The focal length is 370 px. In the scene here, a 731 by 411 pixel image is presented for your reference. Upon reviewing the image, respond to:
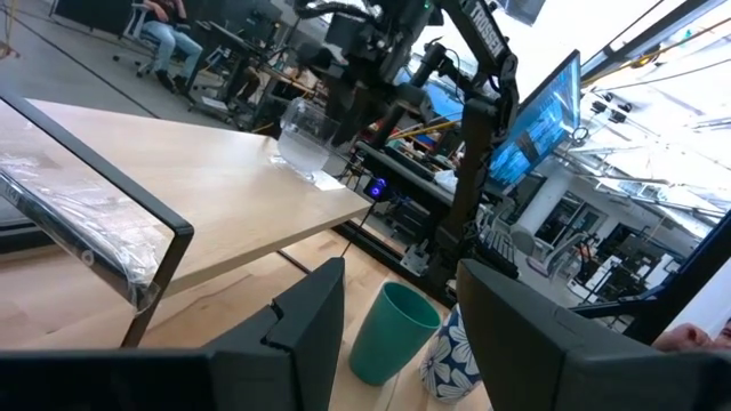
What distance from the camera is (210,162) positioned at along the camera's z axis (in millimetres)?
367

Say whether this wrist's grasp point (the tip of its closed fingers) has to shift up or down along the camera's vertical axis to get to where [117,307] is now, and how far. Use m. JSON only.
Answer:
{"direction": "down", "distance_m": 0.062}

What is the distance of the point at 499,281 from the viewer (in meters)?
0.087

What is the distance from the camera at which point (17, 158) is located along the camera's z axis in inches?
8.03

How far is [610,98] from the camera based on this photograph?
13.478ft

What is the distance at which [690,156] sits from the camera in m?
3.833

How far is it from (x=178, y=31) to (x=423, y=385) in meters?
4.160

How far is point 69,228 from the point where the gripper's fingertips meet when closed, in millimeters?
171

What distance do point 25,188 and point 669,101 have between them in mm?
5080

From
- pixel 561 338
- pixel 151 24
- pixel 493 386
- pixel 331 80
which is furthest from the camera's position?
pixel 151 24

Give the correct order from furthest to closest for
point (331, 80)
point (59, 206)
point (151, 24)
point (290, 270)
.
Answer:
point (151, 24)
point (290, 270)
point (331, 80)
point (59, 206)

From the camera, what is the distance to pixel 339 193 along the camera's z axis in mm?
512

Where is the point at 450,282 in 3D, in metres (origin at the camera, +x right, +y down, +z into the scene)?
(0.175, 0.156, 0.790)

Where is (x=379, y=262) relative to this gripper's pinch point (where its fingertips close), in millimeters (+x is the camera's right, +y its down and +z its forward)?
(14, 95, 697)

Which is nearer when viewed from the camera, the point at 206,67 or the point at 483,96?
the point at 483,96

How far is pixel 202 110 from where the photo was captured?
11.693 ft

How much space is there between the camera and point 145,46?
3737 millimetres

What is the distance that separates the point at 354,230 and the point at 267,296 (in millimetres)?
383

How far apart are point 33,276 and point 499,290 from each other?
1.177 ft

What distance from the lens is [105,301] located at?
11.91 inches

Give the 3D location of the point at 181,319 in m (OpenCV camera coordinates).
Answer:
(-0.189, 0.110, 0.369)

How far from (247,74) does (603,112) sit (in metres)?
3.908

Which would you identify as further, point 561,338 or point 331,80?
point 331,80

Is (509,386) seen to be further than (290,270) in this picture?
No

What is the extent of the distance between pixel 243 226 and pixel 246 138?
0.274 meters

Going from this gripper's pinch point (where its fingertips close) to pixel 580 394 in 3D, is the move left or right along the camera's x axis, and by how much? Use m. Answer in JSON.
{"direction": "right", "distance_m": 0.021}

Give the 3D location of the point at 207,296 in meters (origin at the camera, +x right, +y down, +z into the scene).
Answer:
(-0.185, 0.099, 0.421)
